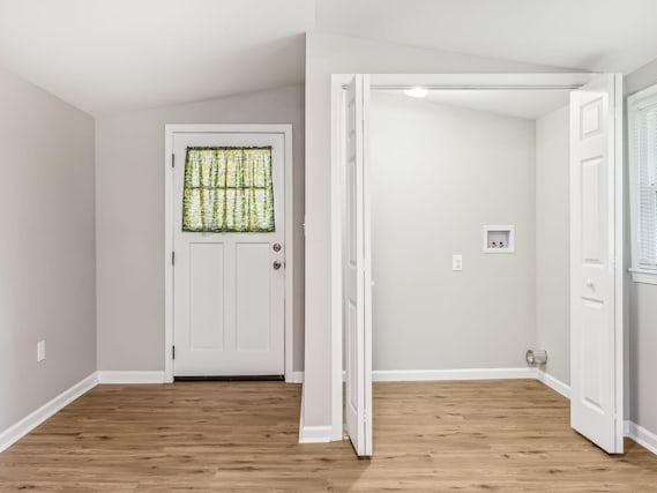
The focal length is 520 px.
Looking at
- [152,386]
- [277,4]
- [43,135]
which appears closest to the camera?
[277,4]

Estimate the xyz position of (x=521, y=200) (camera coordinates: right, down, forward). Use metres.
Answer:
(1.61, -0.39, 4.33)

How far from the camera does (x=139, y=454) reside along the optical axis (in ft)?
9.12

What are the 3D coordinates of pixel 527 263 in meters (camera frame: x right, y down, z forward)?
(1.66, 0.14, 4.33)

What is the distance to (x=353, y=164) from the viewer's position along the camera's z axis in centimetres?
283

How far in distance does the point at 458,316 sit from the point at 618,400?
1.65m

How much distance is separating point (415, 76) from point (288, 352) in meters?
2.35

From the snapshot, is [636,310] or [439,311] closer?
[636,310]

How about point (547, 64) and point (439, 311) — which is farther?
point (439, 311)

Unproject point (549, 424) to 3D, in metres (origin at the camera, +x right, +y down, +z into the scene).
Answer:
(1.38, 1.11, 3.24)

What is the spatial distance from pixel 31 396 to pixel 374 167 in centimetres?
292

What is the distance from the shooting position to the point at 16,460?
269 centimetres

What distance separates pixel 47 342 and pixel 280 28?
2452mm

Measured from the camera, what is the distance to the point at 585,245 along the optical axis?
2960 millimetres

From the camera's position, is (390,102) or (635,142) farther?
(390,102)

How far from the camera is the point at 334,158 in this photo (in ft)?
9.72

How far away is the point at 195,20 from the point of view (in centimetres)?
266

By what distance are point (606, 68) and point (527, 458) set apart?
2.21 meters

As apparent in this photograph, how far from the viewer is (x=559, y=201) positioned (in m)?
3.95

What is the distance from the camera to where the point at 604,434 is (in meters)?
2.79

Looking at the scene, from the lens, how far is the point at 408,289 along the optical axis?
4280mm

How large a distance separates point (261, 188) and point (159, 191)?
82 cm

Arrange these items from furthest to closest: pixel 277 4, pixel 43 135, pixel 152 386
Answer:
1. pixel 152 386
2. pixel 43 135
3. pixel 277 4
